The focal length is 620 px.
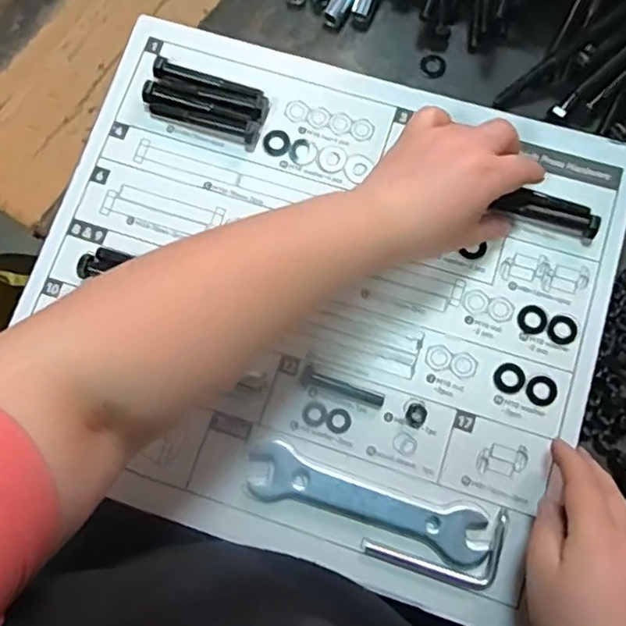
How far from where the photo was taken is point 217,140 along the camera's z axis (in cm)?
45.0

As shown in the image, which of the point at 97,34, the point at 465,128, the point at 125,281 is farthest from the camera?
the point at 97,34

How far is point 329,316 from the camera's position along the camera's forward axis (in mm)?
415

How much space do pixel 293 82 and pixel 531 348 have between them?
0.833 feet

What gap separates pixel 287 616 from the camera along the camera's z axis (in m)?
0.281

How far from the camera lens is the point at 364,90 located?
1.482 ft

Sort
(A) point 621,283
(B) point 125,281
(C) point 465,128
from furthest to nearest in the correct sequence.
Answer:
(A) point 621,283
(C) point 465,128
(B) point 125,281

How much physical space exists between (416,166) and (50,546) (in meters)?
0.264

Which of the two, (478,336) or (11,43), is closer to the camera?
(478,336)

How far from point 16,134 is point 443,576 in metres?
0.437

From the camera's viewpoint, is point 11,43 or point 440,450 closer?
point 440,450

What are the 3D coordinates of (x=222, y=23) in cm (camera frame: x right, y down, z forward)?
(-7.0, -22.4, 48.2)

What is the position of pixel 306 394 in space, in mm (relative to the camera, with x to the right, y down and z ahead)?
(-4, 53, 407)

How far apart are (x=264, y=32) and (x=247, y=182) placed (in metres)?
0.129

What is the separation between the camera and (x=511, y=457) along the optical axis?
0.394 m

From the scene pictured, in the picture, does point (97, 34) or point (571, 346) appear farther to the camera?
point (97, 34)

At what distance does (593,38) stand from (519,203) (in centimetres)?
13.3

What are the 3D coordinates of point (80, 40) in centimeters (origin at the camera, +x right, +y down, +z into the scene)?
(-18.3, -21.5, 49.1)

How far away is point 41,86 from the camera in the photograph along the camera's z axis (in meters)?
0.483

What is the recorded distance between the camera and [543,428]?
15.57 inches

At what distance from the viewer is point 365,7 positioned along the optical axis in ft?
1.542

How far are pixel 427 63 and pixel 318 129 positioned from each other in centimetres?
10.3

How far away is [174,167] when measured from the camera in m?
0.450
